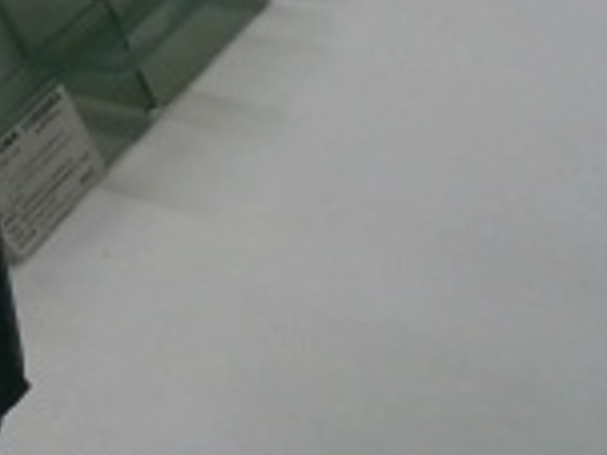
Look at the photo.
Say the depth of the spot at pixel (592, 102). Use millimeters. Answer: The spot at pixel (592, 102) sits about 215 millimeters away.
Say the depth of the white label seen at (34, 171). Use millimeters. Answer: The white label seen at (34, 171) sits about 224 millimeters away.
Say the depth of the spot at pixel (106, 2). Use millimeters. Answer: The spot at pixel (106, 2) sits about 230 millimeters away.
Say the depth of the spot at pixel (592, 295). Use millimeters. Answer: The spot at pixel (592, 295) sits about 174 millimeters away.
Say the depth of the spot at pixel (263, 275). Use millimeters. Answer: The spot at pixel (263, 275) sits about 205 millimeters away.
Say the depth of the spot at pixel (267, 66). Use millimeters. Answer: The spot at pixel (267, 66) sits about 265 millimeters away.
